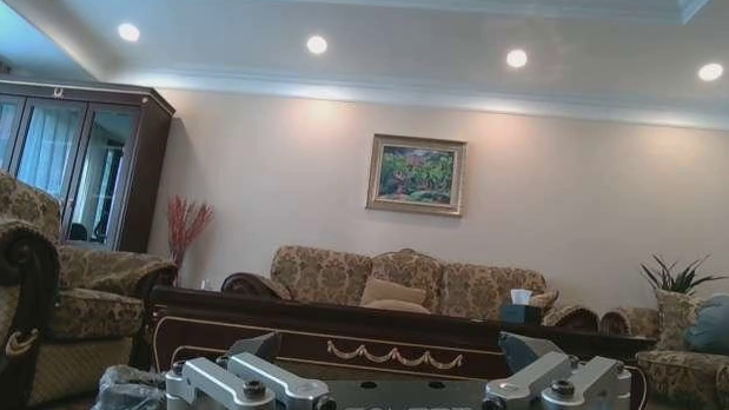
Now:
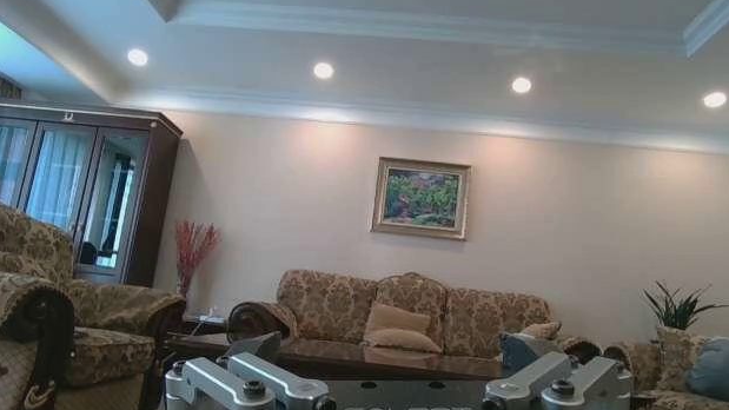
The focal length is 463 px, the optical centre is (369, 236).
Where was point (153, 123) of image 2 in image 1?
[144, 98]
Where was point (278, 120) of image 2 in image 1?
[272, 98]
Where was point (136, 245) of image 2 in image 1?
[126, 219]
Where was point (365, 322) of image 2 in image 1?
[360, 296]
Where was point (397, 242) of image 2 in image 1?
[392, 218]
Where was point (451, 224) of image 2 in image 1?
[447, 200]
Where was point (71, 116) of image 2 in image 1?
[60, 91]
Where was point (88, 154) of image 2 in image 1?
[78, 131]
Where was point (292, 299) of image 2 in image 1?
[286, 275]
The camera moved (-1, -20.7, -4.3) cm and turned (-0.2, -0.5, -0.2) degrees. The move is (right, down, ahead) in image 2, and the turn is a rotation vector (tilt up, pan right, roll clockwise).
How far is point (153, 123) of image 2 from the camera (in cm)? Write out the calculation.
In image 1: (144, 98)
Lens distortion: small
Corrected for the turn = (144, 98) rotated by (0.2, 0.5, 0.2) degrees = (149, 96)
Shift in y = 96 - 123 = -27 px
Pixels from centre = 96 - 236 = -140 px
Depth = (focal length · move down - pixels from centre · move ahead) / shift = (463 · (-20.7) - (-140) · (-4.3)) / (-27) = (-9584.1 - 602) / (-27) = -10186.1 / (-27) = 377.3 cm
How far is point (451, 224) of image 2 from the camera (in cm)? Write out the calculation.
In image 1: (447, 200)
Lens distortion: small
Corrected for the turn = (447, 200) rotated by (0.2, 0.5, 0.2) degrees = (451, 199)
Shift in y = 199 - 224 = -25 px
Pixels from centre = 199 - 236 = -37 px
Depth = (focal length · move down - pixels from centre · move ahead) / shift = (463 · (-20.7) - (-37) · (-4.3)) / (-25) = (-9584.1 - 159.1) / (-25) = -9743.2 / (-25) = 389.7 cm
